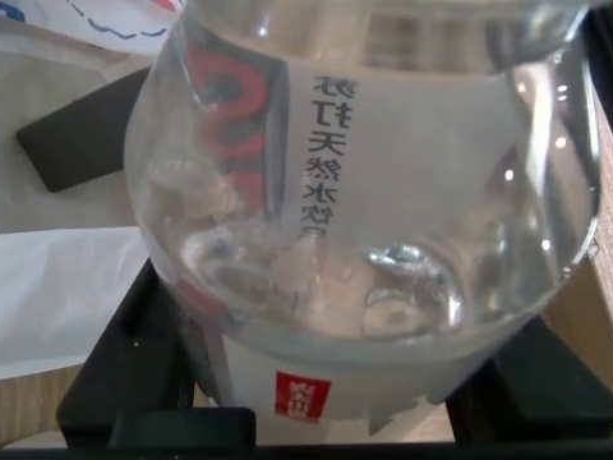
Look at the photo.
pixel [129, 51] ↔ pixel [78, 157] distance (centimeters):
7
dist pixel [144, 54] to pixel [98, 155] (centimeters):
8
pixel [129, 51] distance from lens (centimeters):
23
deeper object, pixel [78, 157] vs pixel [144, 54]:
pixel [144, 54]
